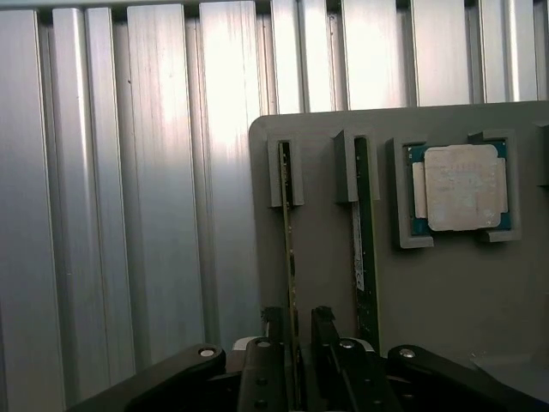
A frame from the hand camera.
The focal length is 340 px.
To fit around the square silver processor chip at pixel (466,182), the fingers should spread 4.8 centimeters.
